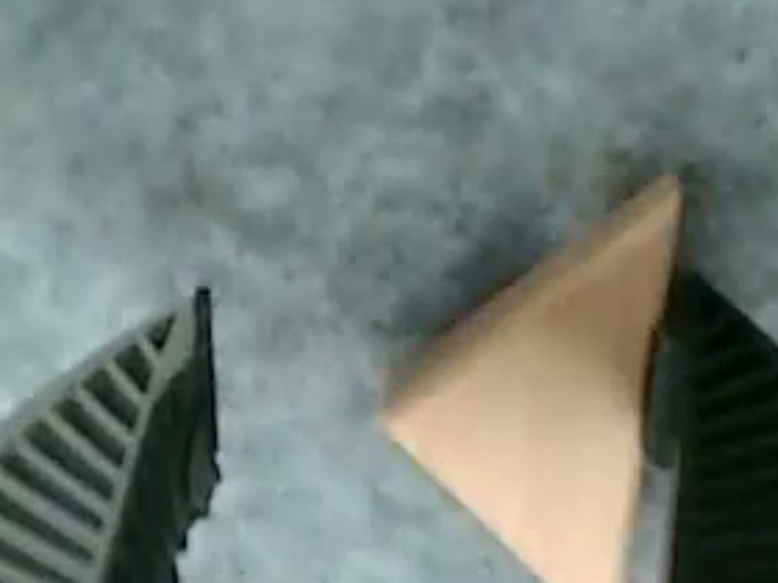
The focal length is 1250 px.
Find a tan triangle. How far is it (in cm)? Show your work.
Pixel: (520, 409)
Edge pixels: (406, 376), (640, 409)
Span in the image = √((640 - 406)² + (409 - 376)²) = 236 px
Actual span ≈ 2.3 cm
Distance from the camera = focal length · actual span / span in the image = 1250 · 2.3 / 236 = 12.2 cm
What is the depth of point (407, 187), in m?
0.127
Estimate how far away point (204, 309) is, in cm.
12.4
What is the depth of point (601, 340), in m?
0.121
